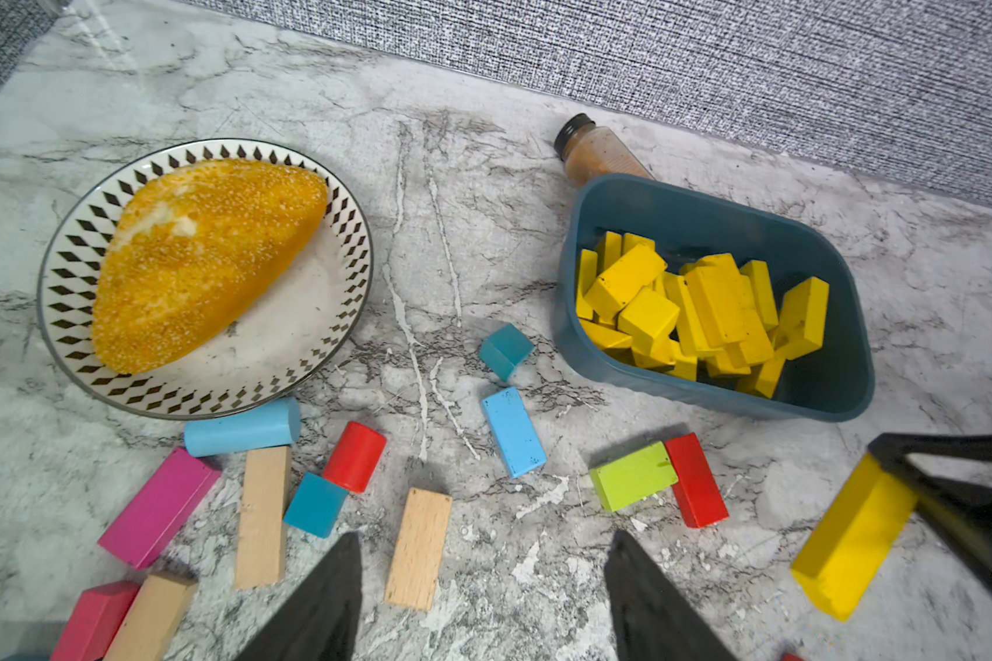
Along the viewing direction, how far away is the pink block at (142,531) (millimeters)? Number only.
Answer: 227
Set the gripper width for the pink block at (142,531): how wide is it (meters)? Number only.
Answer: 0.032
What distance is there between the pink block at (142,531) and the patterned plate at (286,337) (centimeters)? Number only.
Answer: 13.2
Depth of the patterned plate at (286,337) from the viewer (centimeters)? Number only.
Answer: 28.5
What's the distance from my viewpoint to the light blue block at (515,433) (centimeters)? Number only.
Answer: 28.1
